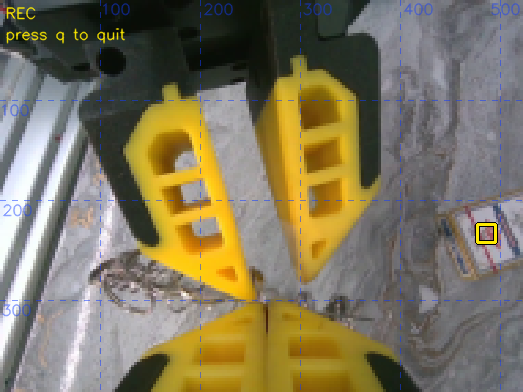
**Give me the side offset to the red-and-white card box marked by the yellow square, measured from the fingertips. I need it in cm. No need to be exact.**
19 to the right

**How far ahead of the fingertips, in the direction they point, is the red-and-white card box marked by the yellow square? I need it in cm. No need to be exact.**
16

